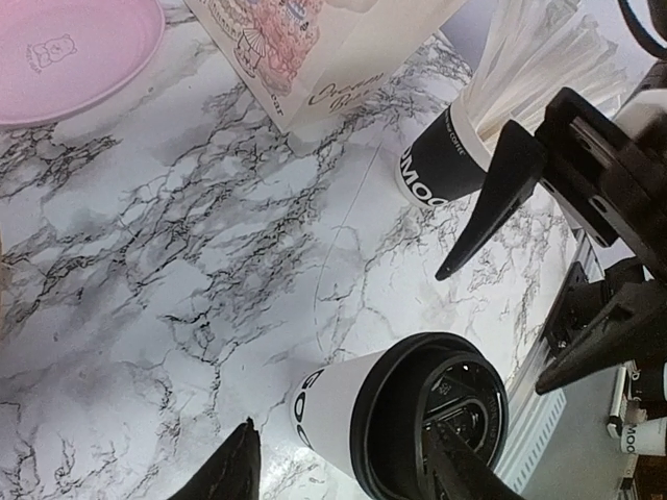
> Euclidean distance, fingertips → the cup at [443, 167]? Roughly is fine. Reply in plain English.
The gap is 242 millimetres.
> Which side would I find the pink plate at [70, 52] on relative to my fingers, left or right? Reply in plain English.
From what I can see, left.
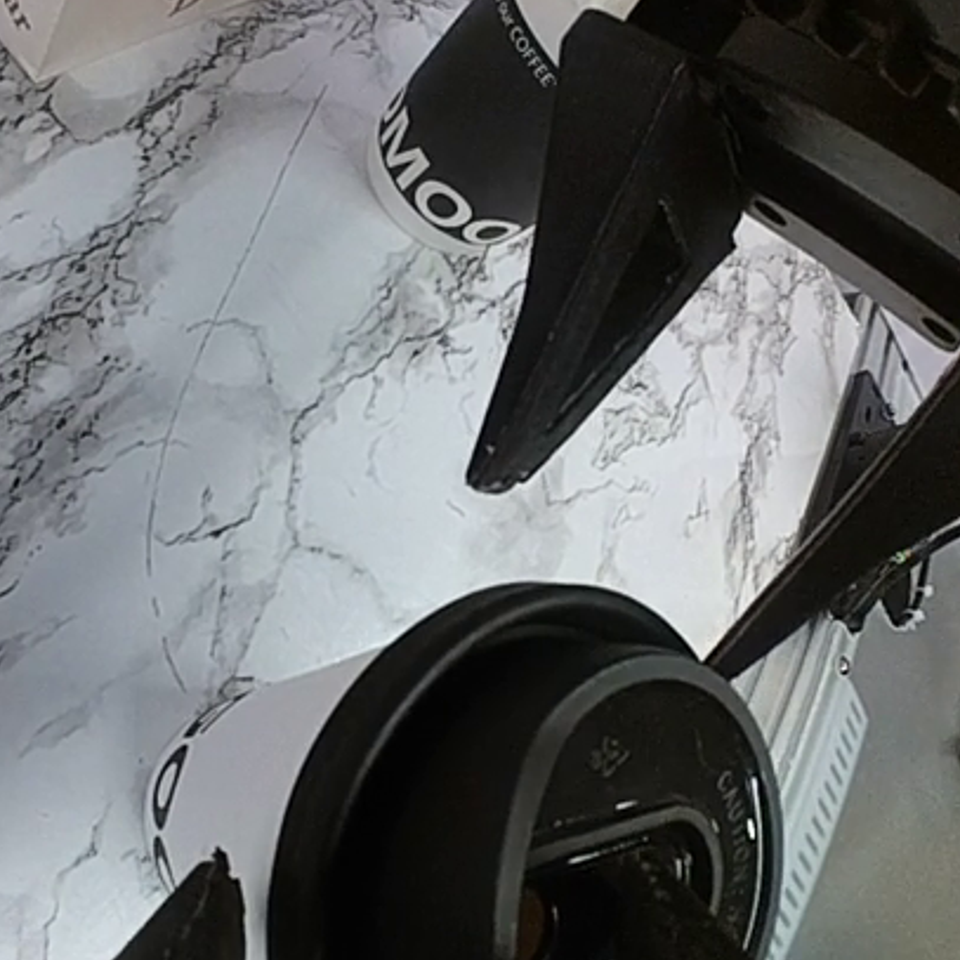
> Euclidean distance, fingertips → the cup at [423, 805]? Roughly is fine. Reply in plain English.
The gap is 20 millimetres.
